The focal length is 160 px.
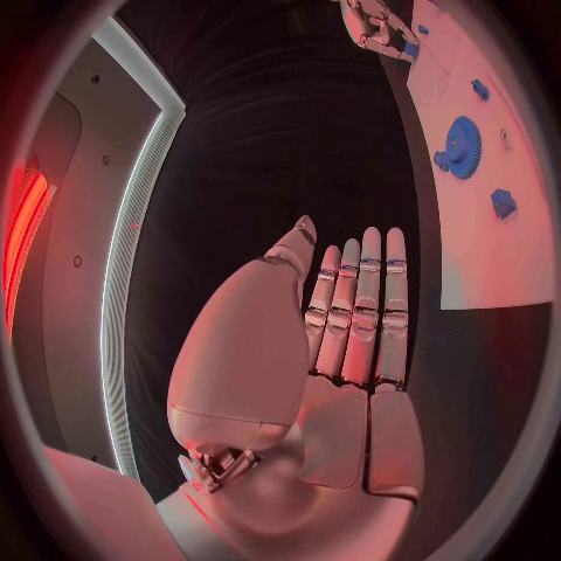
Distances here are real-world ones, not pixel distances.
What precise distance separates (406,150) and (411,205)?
245 millimetres

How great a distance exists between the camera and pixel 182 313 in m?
0.729

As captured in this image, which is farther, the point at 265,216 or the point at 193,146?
the point at 193,146

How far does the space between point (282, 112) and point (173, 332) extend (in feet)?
3.818

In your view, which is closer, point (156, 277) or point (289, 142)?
point (289, 142)

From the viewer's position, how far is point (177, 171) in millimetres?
912

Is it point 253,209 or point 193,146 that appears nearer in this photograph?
point 253,209

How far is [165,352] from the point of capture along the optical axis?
747 millimetres

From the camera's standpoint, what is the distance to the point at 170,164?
38.01 inches

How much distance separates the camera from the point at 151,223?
36.28 inches

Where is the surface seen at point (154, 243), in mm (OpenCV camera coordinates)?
(-899, -205, 876)

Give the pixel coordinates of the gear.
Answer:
(464,145)

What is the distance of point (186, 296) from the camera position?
73.3 centimetres

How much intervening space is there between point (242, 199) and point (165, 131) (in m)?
1.186

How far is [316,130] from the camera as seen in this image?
631mm

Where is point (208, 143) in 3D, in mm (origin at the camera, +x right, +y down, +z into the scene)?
(-510, -746, 850)

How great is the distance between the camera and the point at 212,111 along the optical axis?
91.6 centimetres

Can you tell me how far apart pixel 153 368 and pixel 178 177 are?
3.507 feet
